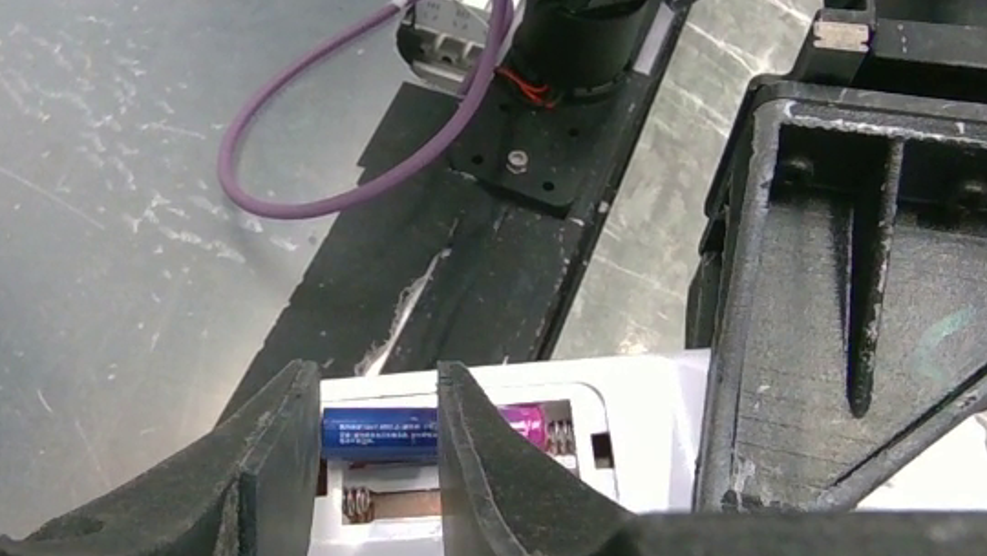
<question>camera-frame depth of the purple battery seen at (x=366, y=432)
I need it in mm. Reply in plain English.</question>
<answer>Approximately 148 mm.</answer>
